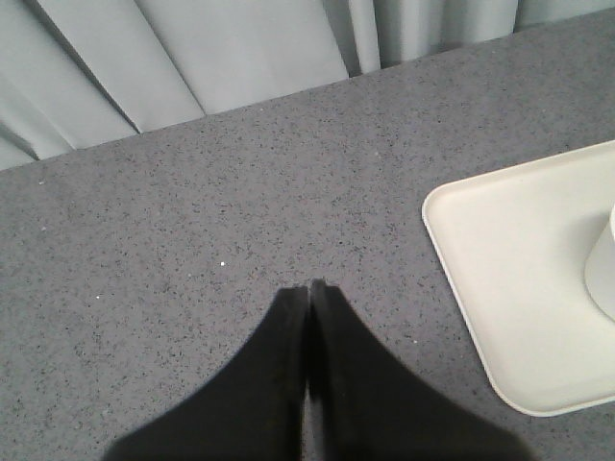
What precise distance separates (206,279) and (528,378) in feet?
0.982

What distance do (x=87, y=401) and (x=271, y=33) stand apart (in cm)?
42.0

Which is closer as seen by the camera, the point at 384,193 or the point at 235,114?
the point at 384,193

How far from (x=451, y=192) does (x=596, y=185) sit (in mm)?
131

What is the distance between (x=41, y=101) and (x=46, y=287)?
211 millimetres

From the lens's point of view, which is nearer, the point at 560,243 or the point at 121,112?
the point at 560,243

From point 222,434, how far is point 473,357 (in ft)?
1.209

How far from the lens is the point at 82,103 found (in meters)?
0.558

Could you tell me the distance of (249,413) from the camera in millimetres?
63

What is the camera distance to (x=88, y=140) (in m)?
0.609

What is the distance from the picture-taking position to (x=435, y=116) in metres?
0.538

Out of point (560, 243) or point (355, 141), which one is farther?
point (355, 141)

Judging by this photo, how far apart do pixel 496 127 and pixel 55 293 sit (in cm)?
50.0

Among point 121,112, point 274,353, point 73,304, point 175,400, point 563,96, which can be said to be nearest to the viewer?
point 274,353

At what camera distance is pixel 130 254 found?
509 millimetres

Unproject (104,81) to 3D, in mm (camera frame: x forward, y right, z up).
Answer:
(532, -229, 144)

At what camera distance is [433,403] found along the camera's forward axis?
2.61 inches

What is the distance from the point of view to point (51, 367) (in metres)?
0.450

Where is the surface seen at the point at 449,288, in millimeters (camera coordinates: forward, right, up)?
(421, 126, -71)

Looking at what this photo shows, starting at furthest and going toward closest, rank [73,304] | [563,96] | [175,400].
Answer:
[563,96] → [73,304] → [175,400]

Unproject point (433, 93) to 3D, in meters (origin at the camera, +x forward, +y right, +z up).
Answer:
(0.560, 0.148, 0.137)

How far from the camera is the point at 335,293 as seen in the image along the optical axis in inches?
4.34

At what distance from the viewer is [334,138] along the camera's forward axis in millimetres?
549
